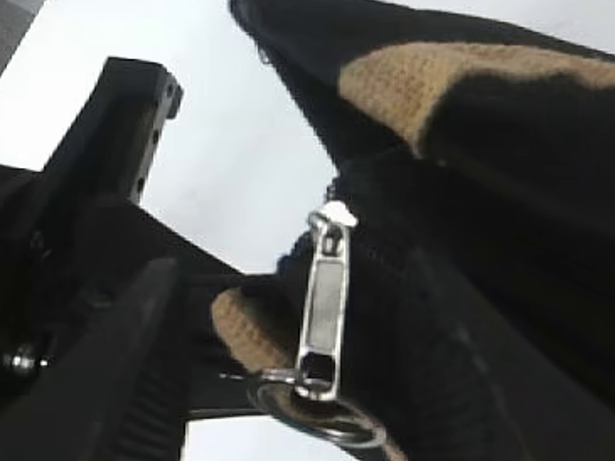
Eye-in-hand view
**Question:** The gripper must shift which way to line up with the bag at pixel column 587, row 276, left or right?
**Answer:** Easy: right.

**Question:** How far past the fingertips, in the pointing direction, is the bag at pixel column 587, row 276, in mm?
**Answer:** The bag at pixel column 587, row 276 is 12 millimetres ahead.

